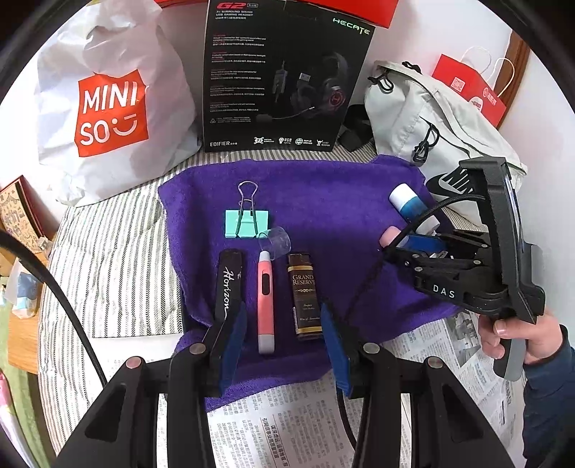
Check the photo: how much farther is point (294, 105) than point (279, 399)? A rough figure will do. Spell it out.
Eleven centimetres.

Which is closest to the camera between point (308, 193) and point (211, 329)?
Point (211, 329).

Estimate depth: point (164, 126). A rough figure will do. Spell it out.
Nineteen centimetres.

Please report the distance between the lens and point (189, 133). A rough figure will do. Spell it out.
Twenty-five centimetres.

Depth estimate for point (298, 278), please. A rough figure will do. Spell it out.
Nineteen centimetres.

